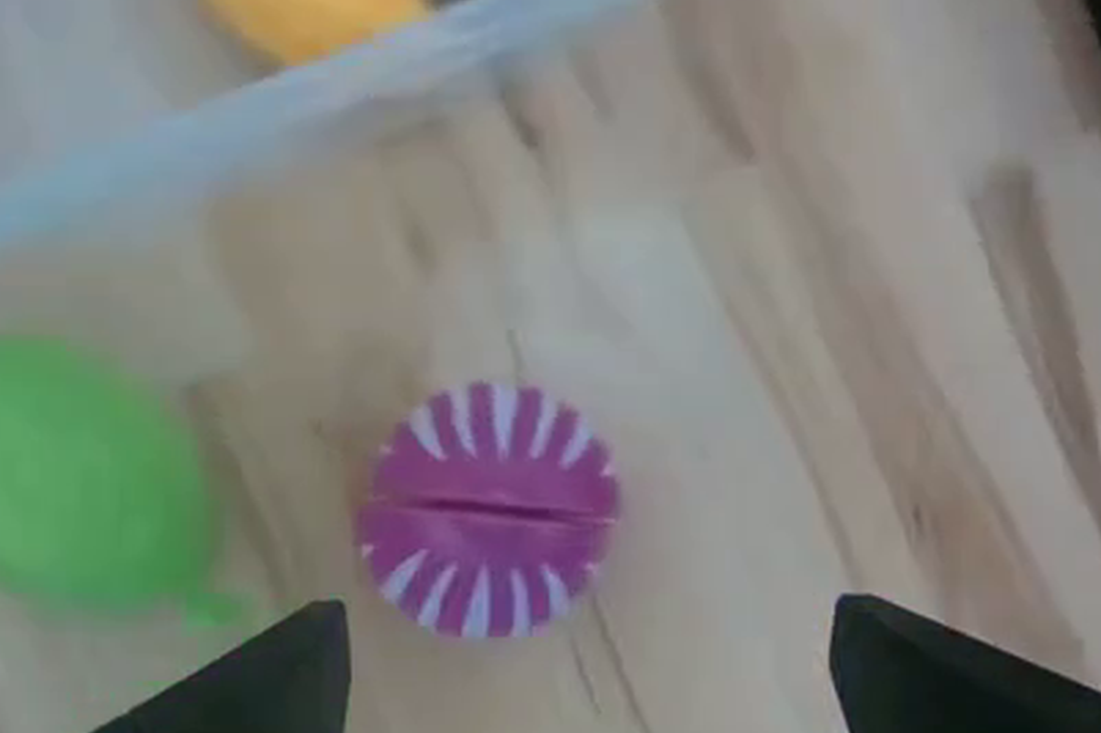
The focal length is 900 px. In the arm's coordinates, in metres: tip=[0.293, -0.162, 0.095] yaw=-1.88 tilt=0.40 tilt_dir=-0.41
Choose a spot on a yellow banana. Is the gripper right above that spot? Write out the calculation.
Yellow banana: at (300, 34)
Where the gripper would land: (546, 583)
Error right in the picture: about -0.052 m
Error up in the picture: about 0.115 m
Picture right, in the arm's axes = (cos(yaw), sin(yaw)) = (cos(-1.88), sin(-1.88)) = (-0.304, -0.953)
Picture up, in the arm's axes = (-sin(yaw), cos(yaw)) = (0.953, -0.304)
Move = error right * picture right + error up * picture up = -0.052 * (-0.304, -0.953) + 0.115 * (0.953, -0.304) = (0.125, 0.015) m
Goal = tip + move = (0.293, -0.162) + (0.125, 0.015) = (0.418, -0.147) m
Length of the move = sqrt(0.125^2 + 0.015^2) = 0.126 m
Lined up (within 0.02 m)? 0.126 >= 0.02, so no
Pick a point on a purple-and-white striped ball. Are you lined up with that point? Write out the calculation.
Purple-and-white striped ball: at (490, 512)
Where the gripper would land: (546, 583)
Error right in the picture: about -0.012 m
Error up in the picture: about 0.014 m
Picture right, in the arm's axes = (cos(yaw), sin(yaw)) = (cos(-1.88), sin(-1.88)) = (-0.304, -0.953)
Picture up, in the arm's axes = (-sin(yaw), cos(yaw)) = (0.953, -0.304)
Move = error right * picture right + error up * picture up = -0.012 * (-0.304, -0.953) + 0.014 * (0.953, -0.304) = (0.017, 0.007) m
Goal = tip + move = (0.293, -0.162) + (0.017, 0.007) = (0.310, -0.155) m
Length of the move = sqrt(0.017^2 + 0.007^2) = 0.018 m
Lined up (within 0.02 m)? 0.018 < 0.02, so yes
